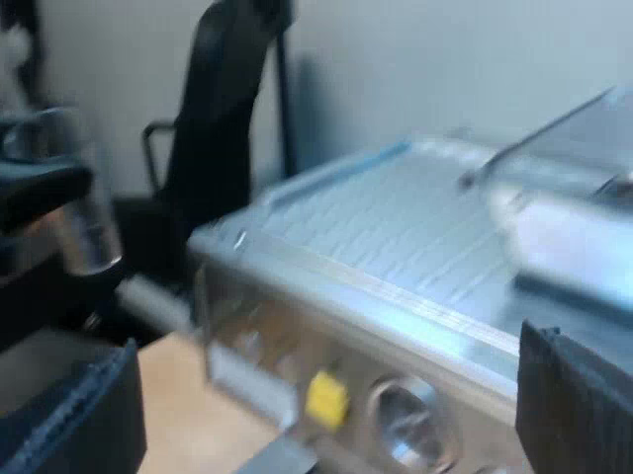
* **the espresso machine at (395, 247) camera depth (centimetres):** 32.3
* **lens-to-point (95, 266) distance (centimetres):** 43.5
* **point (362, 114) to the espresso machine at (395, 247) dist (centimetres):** 121.0
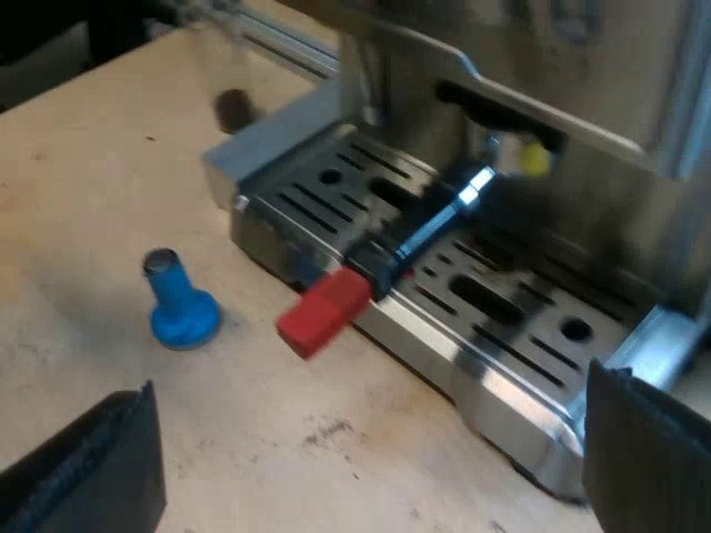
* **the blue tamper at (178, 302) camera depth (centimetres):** 47.4
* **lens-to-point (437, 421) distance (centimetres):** 43.6
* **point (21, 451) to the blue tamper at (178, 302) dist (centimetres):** 13.7
